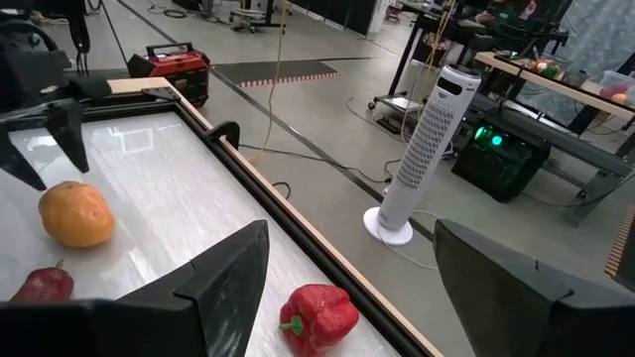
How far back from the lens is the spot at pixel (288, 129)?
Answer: 280.2 cm
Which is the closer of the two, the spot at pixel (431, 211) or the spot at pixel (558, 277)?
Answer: the spot at pixel (558, 277)
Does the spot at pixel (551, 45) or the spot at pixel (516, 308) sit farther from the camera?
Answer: the spot at pixel (551, 45)
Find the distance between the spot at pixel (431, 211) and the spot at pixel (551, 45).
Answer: 274.9 cm
